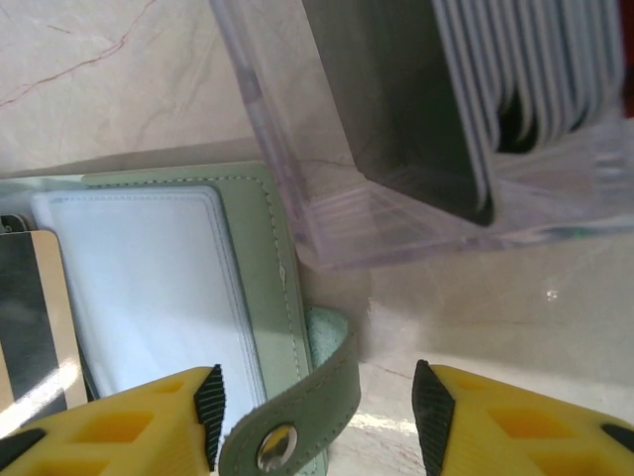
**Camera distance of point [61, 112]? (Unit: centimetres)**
10.7 cm

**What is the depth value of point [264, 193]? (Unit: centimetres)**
9.9 cm

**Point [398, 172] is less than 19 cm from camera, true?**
Yes

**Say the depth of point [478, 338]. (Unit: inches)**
3.9 in

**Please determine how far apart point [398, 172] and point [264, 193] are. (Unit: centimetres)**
3.4 cm

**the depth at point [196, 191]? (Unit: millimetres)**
103 mm

